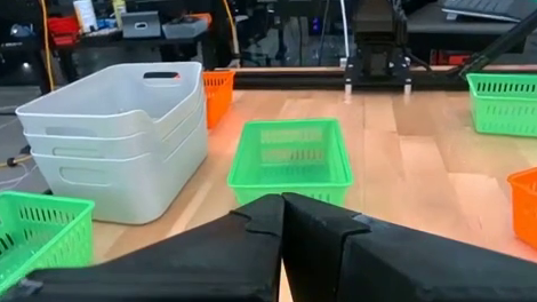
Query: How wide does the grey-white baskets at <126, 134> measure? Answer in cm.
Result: Looks like 20.2 cm.
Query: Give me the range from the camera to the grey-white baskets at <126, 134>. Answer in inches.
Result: 13.4 in or so.
